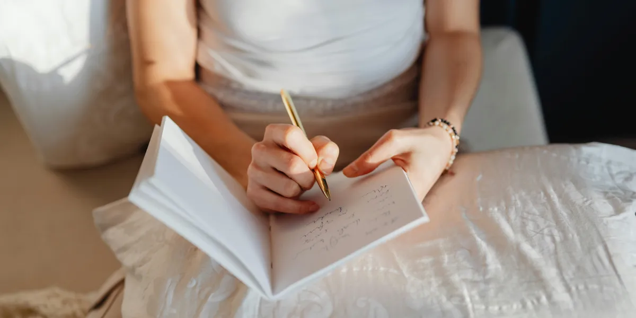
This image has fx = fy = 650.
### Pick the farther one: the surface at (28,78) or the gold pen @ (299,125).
My answer is the surface at (28,78).

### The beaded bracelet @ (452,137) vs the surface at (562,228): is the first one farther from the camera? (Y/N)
Y

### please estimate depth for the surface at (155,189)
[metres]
Somewhere near 0.586m.

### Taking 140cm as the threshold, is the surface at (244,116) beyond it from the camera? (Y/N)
N

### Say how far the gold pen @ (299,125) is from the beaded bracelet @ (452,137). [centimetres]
Roughly 21.9cm.

